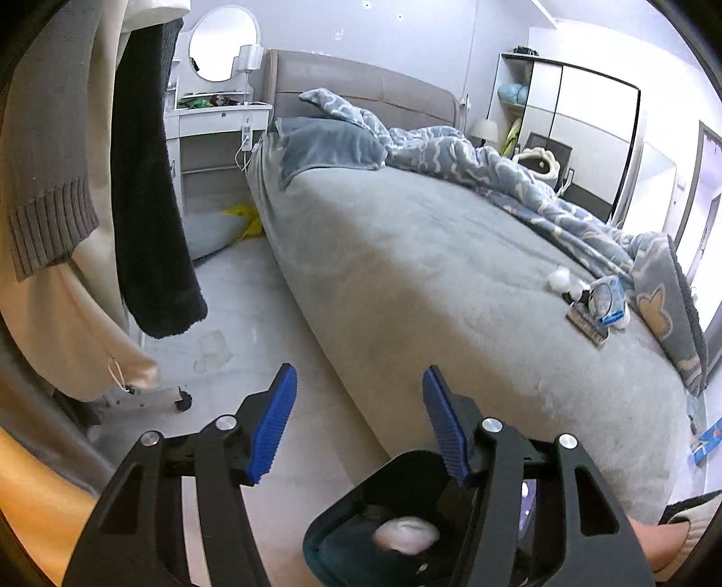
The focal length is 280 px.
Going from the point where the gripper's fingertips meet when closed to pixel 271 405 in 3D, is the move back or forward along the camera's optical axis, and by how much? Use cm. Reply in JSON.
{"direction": "back", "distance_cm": 4.5}

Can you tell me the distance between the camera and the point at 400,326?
41.3 centimetres

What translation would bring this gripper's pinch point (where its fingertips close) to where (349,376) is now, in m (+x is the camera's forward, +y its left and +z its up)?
(0.444, 0.021, -0.129)

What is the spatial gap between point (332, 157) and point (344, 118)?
1.223ft

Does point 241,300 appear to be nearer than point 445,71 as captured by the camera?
Yes

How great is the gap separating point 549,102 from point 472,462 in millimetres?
2882

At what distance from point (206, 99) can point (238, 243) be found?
2.958 ft

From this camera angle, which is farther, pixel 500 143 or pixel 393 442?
pixel 500 143

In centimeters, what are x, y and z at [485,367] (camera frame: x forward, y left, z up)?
(29.1, -14.7, -7.9)

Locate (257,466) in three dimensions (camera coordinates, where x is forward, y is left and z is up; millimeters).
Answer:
(63, 28, -46)

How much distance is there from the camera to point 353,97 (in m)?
1.41

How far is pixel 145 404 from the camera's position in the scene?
478 millimetres

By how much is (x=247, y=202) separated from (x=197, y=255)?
27.91 inches

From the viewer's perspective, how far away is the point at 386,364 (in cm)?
44.2

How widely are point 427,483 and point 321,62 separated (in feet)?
6.53

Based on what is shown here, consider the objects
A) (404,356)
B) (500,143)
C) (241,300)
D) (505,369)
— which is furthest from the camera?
(500,143)

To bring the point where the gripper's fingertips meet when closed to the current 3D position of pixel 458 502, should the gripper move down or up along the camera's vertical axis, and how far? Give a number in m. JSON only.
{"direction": "down", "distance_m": 0.085}

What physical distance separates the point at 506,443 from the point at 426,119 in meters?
2.21

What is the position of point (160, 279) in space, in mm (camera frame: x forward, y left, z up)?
(338, 298, 30)

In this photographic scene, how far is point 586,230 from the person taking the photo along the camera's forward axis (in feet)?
1.80

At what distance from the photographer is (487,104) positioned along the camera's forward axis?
80.47 inches

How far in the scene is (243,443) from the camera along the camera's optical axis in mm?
67

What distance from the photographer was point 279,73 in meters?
1.15

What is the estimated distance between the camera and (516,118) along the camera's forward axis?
7.176ft

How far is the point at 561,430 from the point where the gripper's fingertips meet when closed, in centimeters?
24.4

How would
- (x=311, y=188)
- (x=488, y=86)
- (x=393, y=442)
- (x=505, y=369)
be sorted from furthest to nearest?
(x=488, y=86), (x=311, y=188), (x=393, y=442), (x=505, y=369)

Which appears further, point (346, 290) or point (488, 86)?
point (488, 86)
